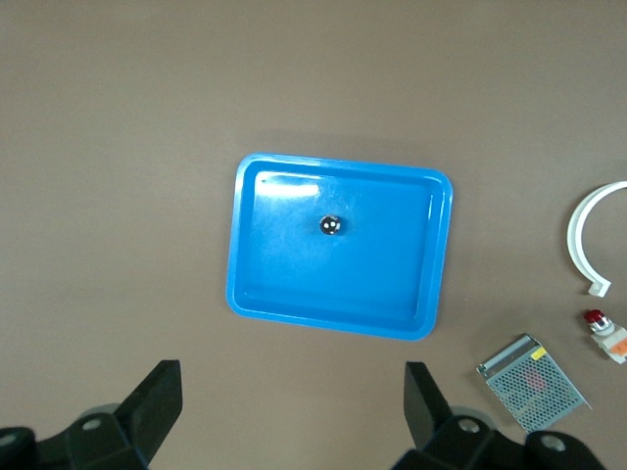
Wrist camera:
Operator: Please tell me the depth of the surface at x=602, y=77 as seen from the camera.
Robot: 22.0 in
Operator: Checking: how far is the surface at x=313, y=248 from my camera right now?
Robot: 24.5 in
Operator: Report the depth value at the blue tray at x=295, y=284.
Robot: 24.8 in
